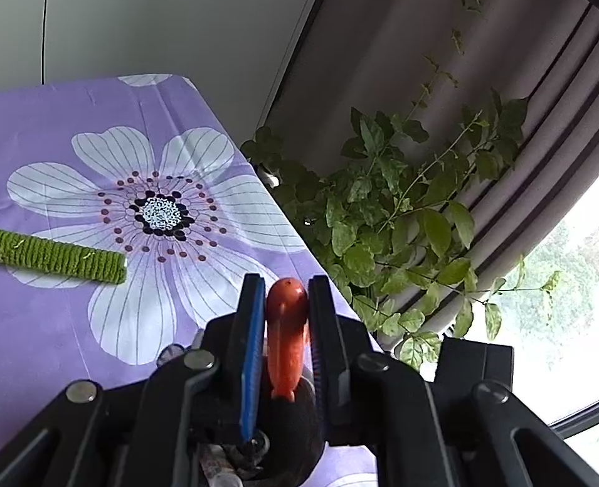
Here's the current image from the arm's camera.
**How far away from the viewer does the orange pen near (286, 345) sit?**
12.0 cm

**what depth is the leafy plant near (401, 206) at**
55.8 cm

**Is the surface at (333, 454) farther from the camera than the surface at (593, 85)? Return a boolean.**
false

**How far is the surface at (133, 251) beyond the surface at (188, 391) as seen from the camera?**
20.2 cm

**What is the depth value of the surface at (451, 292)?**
70.1 cm

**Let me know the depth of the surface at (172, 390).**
7.1 cm

